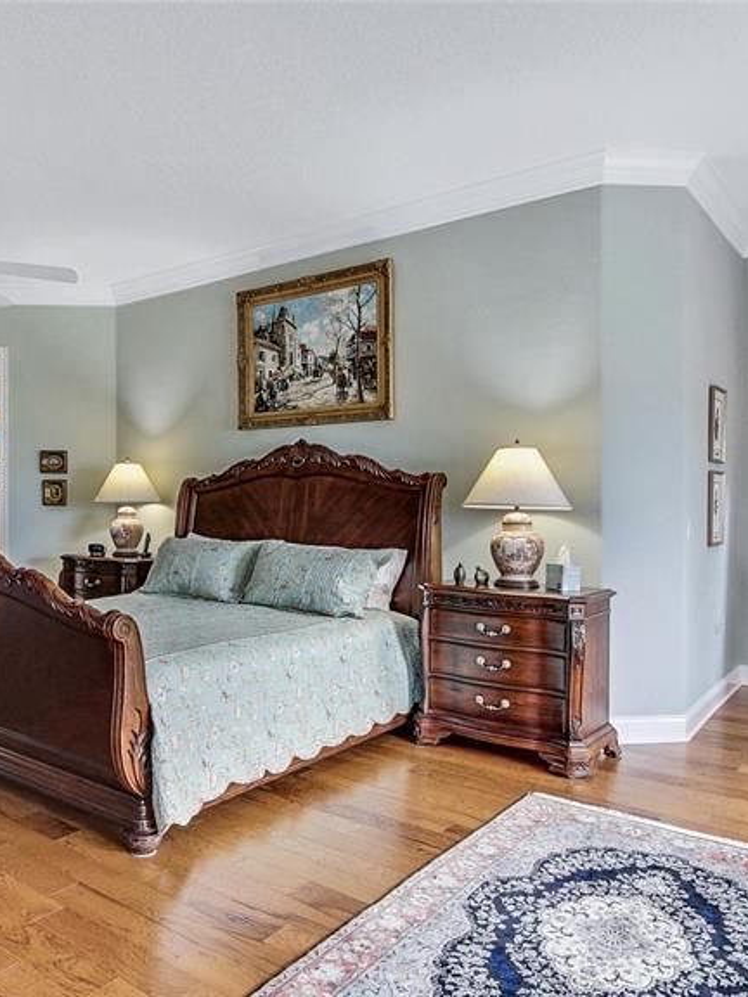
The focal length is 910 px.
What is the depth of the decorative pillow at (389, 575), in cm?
474.4
